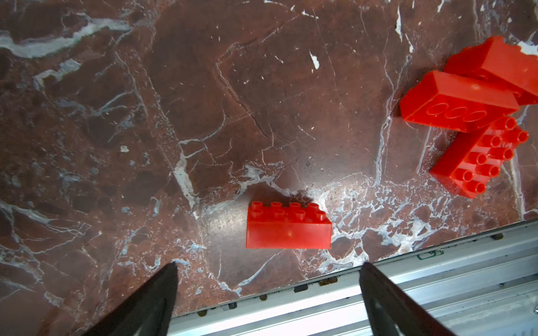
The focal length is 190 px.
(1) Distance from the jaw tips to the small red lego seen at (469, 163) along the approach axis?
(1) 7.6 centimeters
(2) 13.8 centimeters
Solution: 1
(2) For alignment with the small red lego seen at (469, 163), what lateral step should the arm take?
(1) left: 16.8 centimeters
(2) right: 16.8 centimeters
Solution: 2
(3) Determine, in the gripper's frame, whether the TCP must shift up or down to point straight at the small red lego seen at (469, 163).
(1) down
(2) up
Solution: 2
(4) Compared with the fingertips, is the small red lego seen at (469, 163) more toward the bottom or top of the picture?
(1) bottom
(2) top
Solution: 2
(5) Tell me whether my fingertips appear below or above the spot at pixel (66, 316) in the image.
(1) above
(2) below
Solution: 1
